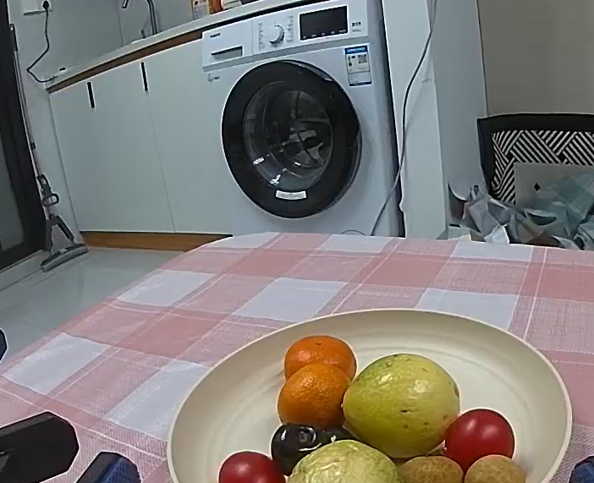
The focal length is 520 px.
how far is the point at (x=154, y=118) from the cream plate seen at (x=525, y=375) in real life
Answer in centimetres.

Close to 188.2 cm.

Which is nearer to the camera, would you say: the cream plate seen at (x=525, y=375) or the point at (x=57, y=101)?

The nearer one is the cream plate seen at (x=525, y=375).

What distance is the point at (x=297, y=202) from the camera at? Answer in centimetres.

That's 153.8 cm.

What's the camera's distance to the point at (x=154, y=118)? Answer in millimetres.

That's 1916 mm.

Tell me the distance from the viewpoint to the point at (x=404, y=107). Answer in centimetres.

It's about 134.6 cm away.

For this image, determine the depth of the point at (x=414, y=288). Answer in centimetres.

It's about 40.7 cm away.

